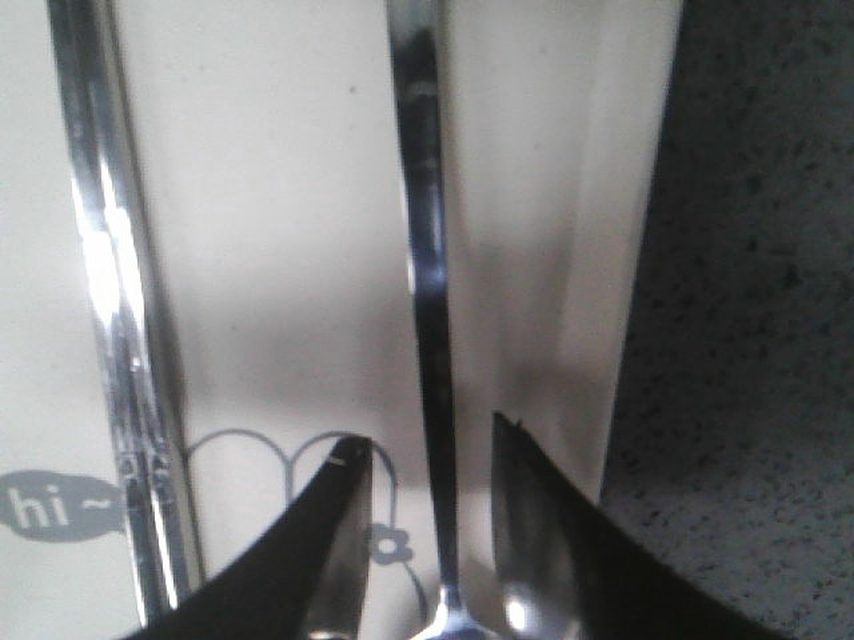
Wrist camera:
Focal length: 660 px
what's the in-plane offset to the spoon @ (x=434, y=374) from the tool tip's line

0.001m left, 0.011m up

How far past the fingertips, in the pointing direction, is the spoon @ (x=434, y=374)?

Roughly 0.022m

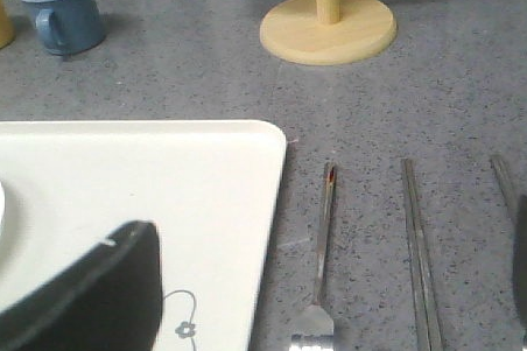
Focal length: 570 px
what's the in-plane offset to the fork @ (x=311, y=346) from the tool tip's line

0.014m left, 0.172m down

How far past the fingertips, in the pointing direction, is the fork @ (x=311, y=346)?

Roughly 0.157m

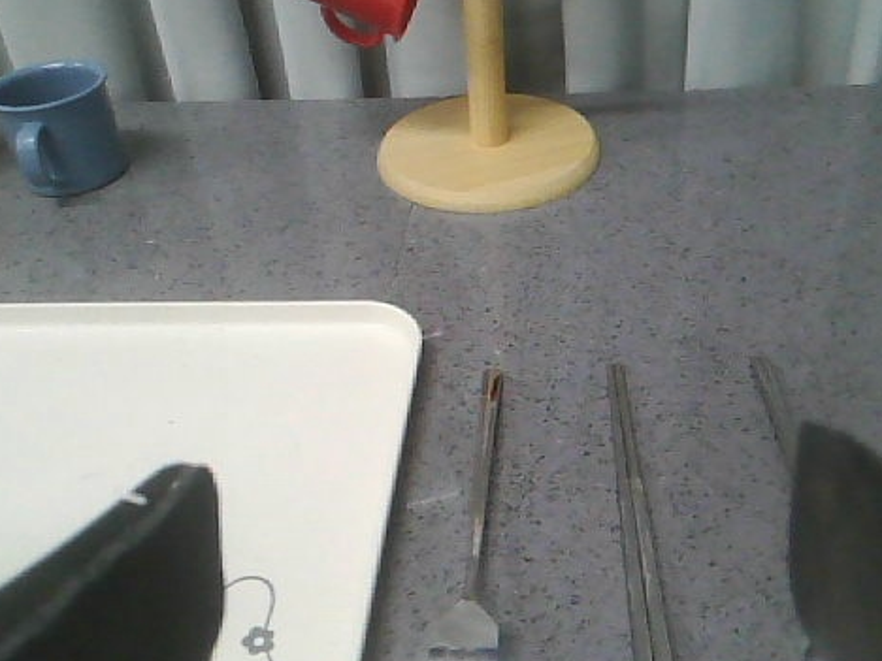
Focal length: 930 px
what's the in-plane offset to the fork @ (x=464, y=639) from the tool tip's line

0.014m left, 0.166m down

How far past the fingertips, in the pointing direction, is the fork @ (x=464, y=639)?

Roughly 0.164m

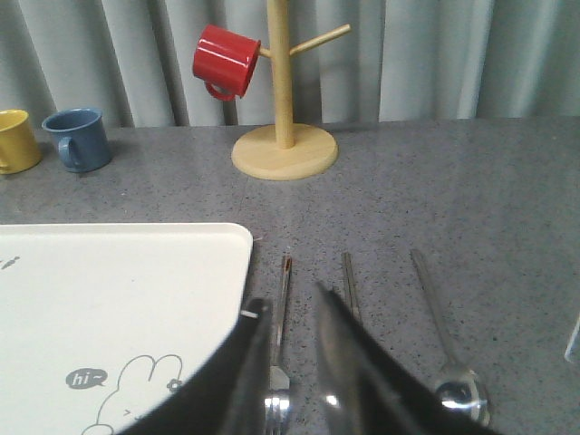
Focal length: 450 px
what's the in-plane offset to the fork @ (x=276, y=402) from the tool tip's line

0.012m left, 0.173m down

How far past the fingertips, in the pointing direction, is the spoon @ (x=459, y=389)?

Roughly 0.162m

